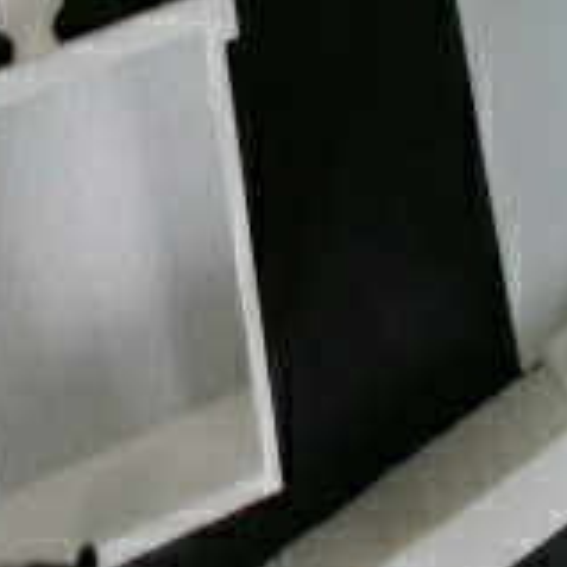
For this image, determine the depth of point (390, 76). (in centimeters) Just the number.
Answer:
19.9
For this image, determine the depth of point (283, 408). (in centimeters) Just the number.
Answer:
21.4
For this image, determine the depth of point (151, 215). (in centimeters) Just the number.
Answer:
19.5
